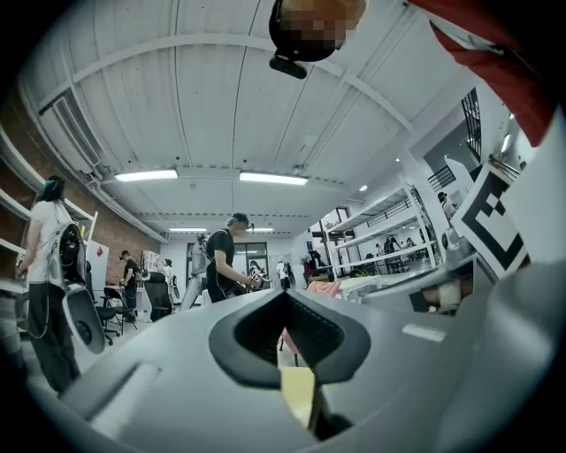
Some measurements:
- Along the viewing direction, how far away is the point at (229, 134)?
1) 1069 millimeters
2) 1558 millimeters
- 2) 1558 millimeters
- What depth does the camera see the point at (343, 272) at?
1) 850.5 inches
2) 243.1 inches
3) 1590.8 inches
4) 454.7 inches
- 2) 243.1 inches
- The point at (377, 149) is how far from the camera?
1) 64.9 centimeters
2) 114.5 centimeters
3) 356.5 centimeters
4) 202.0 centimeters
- 4) 202.0 centimeters
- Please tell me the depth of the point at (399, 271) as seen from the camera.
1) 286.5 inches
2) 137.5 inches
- 2) 137.5 inches
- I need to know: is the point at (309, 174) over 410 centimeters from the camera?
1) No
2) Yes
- 1) No
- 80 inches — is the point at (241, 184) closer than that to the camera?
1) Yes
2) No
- 2) No
